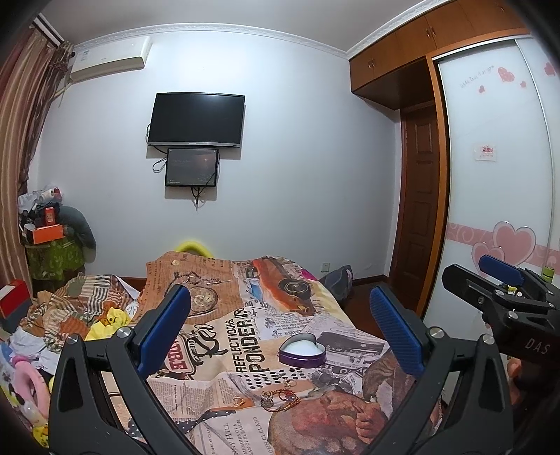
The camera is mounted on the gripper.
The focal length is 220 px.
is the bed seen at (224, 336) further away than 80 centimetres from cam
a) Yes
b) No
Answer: b
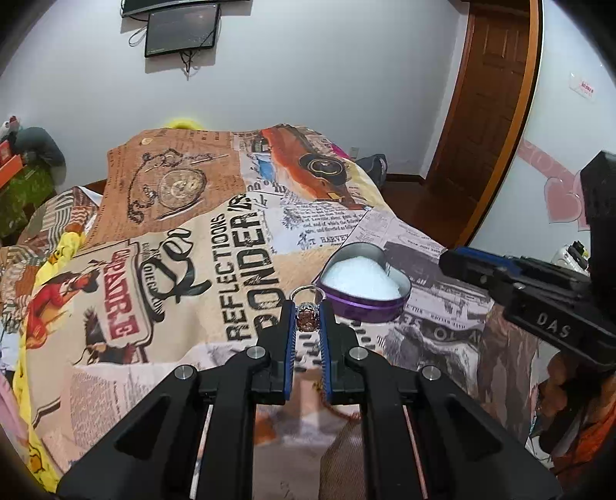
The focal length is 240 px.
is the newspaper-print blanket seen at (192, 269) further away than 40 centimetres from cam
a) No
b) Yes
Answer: a
